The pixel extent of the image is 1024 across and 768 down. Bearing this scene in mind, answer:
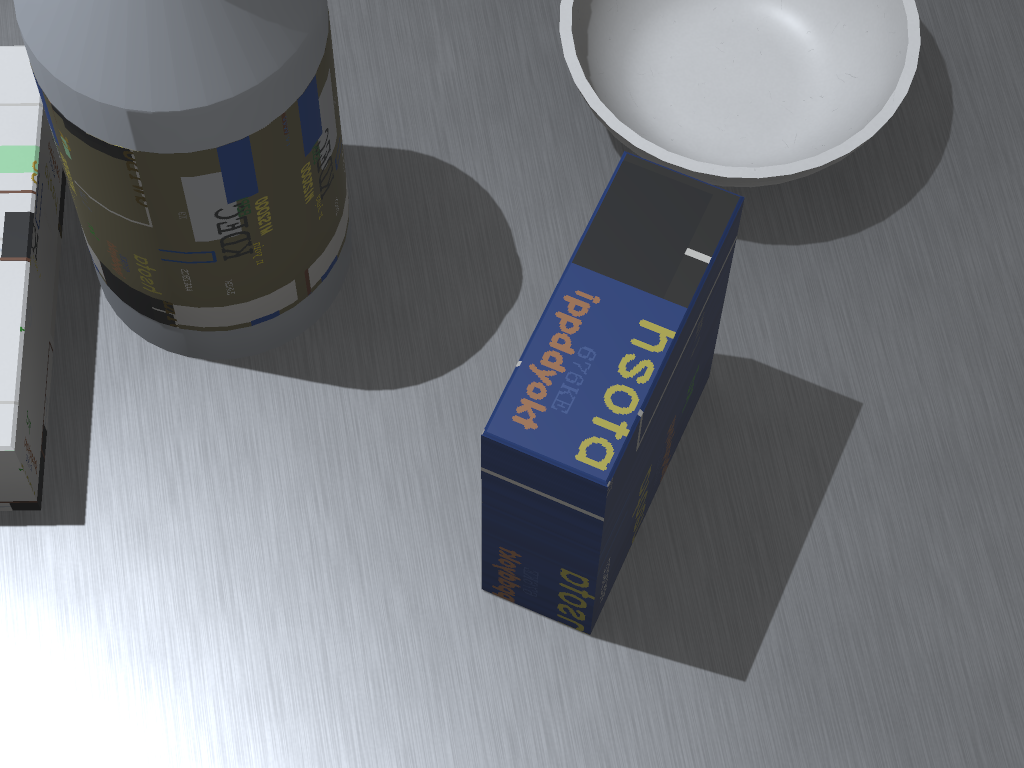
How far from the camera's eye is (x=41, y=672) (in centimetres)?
51.4

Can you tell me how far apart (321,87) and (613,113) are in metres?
0.10

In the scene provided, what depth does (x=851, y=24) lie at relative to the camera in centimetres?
58.0

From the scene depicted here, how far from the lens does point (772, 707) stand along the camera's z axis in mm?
512

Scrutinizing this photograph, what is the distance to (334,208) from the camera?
527 millimetres

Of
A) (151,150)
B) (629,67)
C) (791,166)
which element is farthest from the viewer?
(629,67)

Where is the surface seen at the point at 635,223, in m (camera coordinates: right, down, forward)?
(0.026, -0.033, 0.469)

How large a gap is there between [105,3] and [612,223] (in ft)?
0.37

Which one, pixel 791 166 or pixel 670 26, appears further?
pixel 670 26

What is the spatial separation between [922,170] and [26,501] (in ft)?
0.78

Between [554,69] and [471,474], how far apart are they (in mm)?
117

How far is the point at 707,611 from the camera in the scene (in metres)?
0.52

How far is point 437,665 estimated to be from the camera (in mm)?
515

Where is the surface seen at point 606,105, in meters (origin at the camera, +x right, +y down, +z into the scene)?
(0.024, -0.069, 0.563)

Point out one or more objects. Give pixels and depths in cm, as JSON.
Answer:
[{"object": "bowl", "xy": [742, 79], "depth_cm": 58.3}]

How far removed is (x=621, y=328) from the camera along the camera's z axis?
0.46 m

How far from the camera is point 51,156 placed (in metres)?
0.55

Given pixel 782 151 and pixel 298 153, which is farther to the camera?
pixel 782 151
